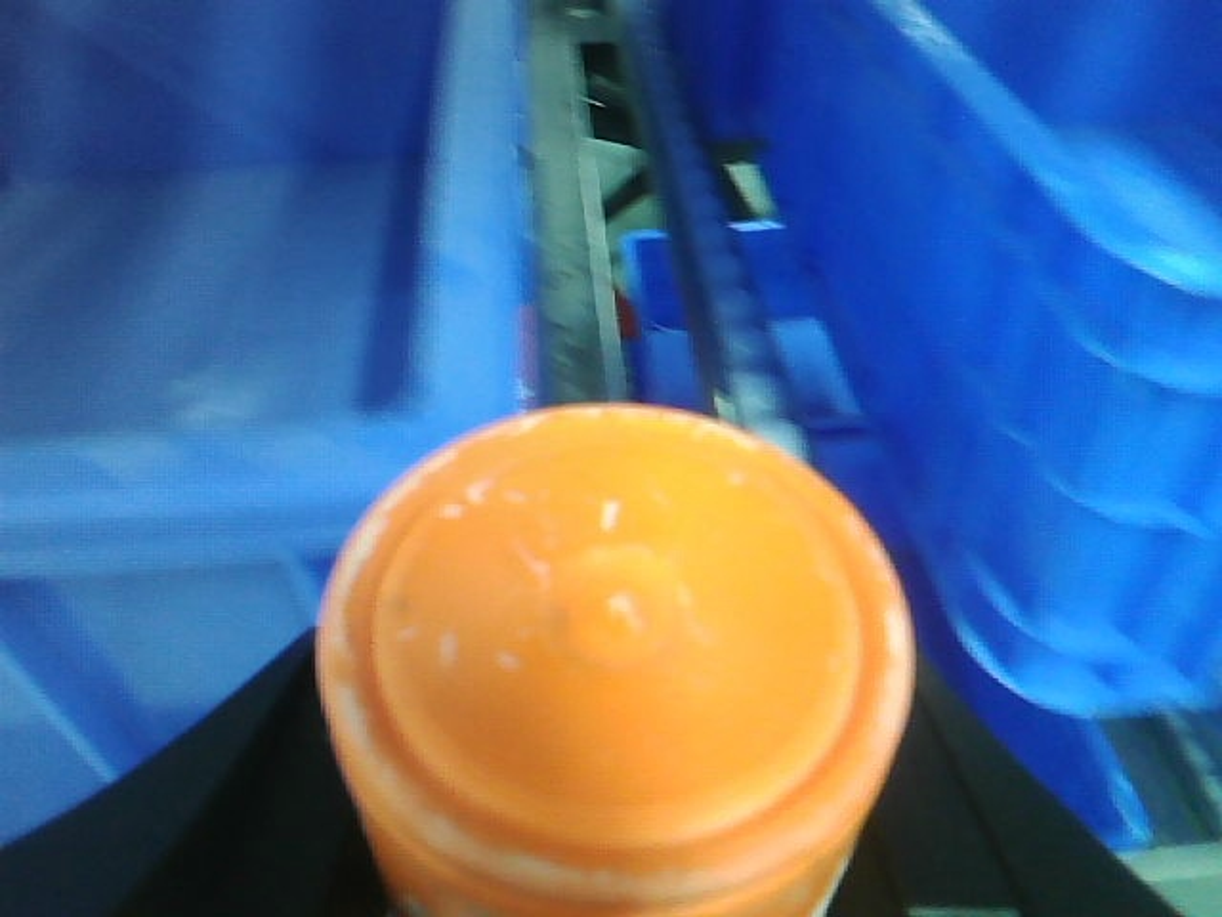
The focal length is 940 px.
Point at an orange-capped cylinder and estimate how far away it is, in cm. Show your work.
Pixel: (613, 614)
Edges: (317, 661), (913, 661)
Span in pixels = 913 - 317 = 596 px
True span ≈ 4.9 cm
Depth = focal length · true span / span in pixels = 940 · 4.9 / 596 = 7.7 cm
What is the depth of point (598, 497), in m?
0.086
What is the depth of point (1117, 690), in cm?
28.0
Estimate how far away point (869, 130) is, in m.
0.378
